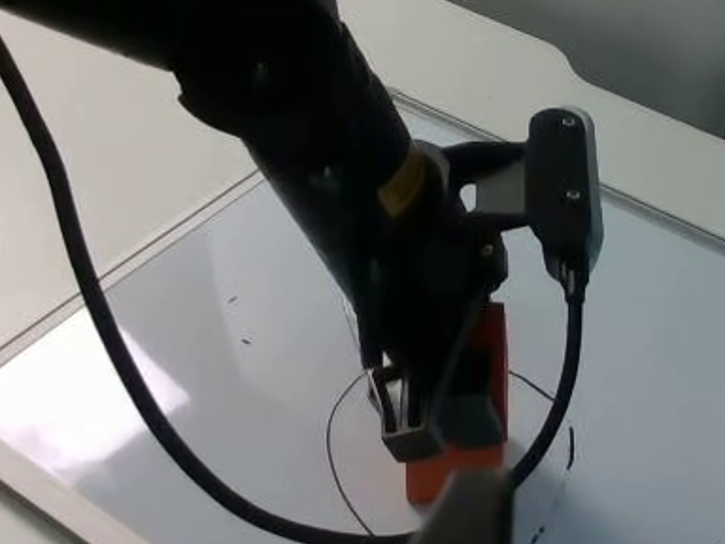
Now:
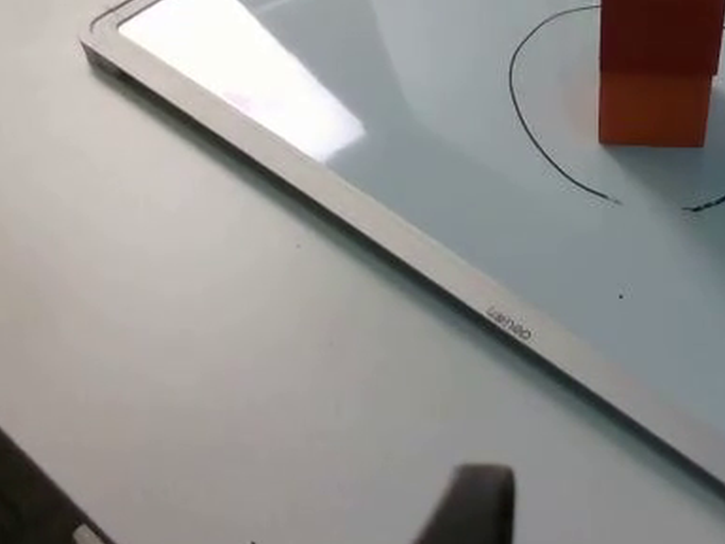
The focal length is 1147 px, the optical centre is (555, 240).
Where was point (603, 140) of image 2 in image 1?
[410, 499]
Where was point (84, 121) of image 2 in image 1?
out of view
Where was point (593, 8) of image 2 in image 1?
hidden
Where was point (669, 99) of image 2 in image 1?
[466, 470]
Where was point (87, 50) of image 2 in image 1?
out of view
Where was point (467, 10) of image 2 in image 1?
[289, 366]
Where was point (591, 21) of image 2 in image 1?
hidden
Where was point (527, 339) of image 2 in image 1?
out of view
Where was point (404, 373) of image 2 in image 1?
out of view
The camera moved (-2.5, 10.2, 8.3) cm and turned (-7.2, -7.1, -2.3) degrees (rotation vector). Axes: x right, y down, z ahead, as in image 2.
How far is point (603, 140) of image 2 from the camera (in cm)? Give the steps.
In image 1: (410, 499)
Lens distortion: small
With the camera's turn undone = (410, 499) rotated by (7.2, 7.1, 2.3) degrees = (547, 346)
Disparity in y = 346 - 140 = 206 px
Pixels from centre = 346 - 240 = 106 px
Depth = (focal length * move down - pixels from centre * move ahead) / disparity = (1147 * 10.2 - 106 * 8.3) / 206 = (11699.4 - 879.8) / 206 = 10819.6 / 206 = 52.5 cm
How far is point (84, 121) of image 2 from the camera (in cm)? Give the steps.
In image 1: out of view, so can't triangulate
Depth ≈ 55.5 cm
